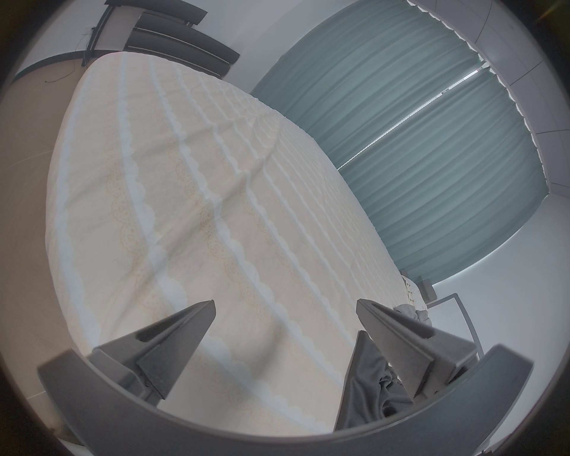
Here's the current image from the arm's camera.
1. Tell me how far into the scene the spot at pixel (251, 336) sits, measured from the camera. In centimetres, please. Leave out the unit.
12.3
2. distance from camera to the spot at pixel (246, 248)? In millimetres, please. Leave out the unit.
173
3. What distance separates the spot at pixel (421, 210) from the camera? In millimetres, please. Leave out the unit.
1205
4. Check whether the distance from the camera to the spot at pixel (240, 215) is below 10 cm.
Nope.
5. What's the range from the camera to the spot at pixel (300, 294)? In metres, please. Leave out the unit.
0.197
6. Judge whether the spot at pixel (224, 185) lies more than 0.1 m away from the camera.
Yep.
